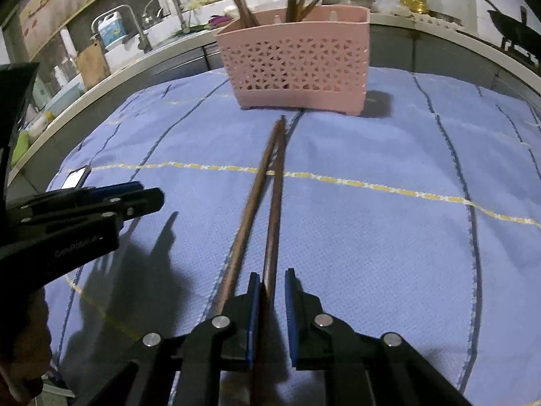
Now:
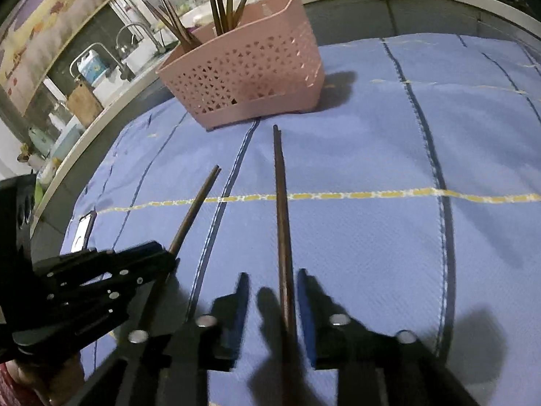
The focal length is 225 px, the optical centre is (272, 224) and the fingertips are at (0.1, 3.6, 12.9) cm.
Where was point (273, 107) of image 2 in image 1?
[322, 103]
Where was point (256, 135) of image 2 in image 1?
[303, 123]
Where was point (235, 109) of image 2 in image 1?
[284, 94]
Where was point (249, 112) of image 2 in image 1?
[297, 101]
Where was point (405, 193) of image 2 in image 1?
[442, 198]
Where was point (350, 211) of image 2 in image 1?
[398, 204]
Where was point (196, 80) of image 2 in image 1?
[256, 54]
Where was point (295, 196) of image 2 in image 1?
[349, 181]
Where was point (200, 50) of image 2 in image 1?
[269, 28]
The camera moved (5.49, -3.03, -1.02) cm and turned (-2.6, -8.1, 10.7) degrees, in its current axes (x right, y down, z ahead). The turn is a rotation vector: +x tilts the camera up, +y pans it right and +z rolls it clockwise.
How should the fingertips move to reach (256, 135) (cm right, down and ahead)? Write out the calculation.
In image 1: (303, 123)
Lens distortion: small
With the camera's turn undone = (303, 123) rotated by (2.6, 8.1, -10.7) degrees = (316, 101)
Disparity in x = 316 - 256 = 60 px
Pixels from centre = 316 - 272 = 44 px
Depth = (focal length · move right - pixels from centre · move ahead) / disparity = (225 · 5.49 - 44 · (-1.02)) / 60 = (1235.25 - (-44.88)) / 60 = 1280.13 / 60 = 21.3 cm
Right of the camera ≈ -1.6 cm
Down from the camera ≈ -8.9 cm
Offset = (right, down, depth) - fingertips = (-1.6, -8.9, 21.3) - (0.1, 3.6, 12.9) = (-1.7, -12.5, 8.4) cm
Is that point where the fingertips would close? no
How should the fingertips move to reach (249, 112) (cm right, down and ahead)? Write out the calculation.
In image 1: (297, 101)
Lens distortion: large, but it mostly cancels out here
With the camera's turn undone = (297, 101) rotated by (2.6, 8.1, -10.7) degrees = (305, 79)
Disparity in x = 305 - 249 = 56 px
Pixels from centre = 305 - 272 = 33 px
Depth = (focal length · move right - pixels from centre · move ahead) / disparity = (225 · 5.49 - 33 · (-1.02)) / 56 = (1235.25 - (-33.66)) / 56 = 1268.91 / 56 = 22.7 cm
Right of the camera ≈ -2.5 cm
Down from the camera ≈ -12.5 cm
Offset = (right, down, depth) - fingertips = (-2.5, -12.5, 22.7) - (0.1, 3.6, 12.9) = (-2.6, -16.1, 9.8) cm
Is that point where the fingertips would close? no
